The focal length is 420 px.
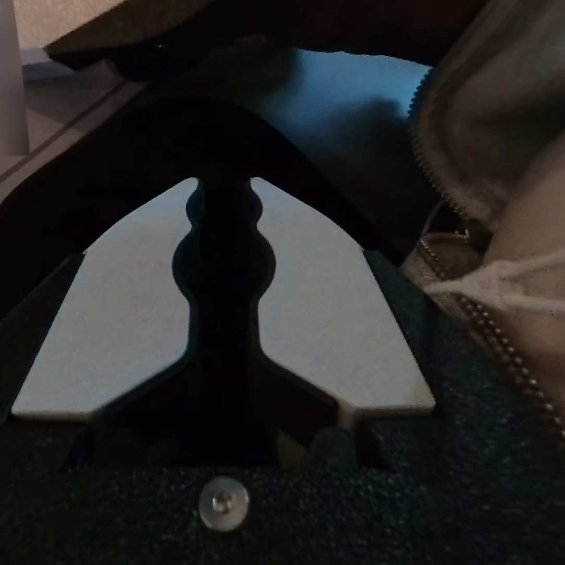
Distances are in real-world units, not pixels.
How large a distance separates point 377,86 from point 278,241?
14.4 cm

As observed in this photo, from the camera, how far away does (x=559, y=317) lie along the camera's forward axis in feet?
0.335

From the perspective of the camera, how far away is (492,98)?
12.5cm

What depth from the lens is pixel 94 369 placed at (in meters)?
0.070

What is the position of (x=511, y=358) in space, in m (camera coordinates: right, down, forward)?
(0.051, 0.016, 0.108)

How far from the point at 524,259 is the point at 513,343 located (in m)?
0.020

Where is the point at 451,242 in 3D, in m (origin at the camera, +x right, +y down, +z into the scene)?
(0.064, -0.018, 0.175)

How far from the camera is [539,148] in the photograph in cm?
13.3

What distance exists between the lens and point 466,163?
0.145 meters

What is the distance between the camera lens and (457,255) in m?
0.167

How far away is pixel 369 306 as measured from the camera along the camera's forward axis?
0.283ft

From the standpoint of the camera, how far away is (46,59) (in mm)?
112

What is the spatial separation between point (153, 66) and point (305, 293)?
4.70 inches

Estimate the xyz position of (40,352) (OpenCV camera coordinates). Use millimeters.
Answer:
(-43, 12, 71)

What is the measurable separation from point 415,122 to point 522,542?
12.9cm

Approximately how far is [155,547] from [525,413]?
0.055 meters

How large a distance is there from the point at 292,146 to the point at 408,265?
6.4 cm

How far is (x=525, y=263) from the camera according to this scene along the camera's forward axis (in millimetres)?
109
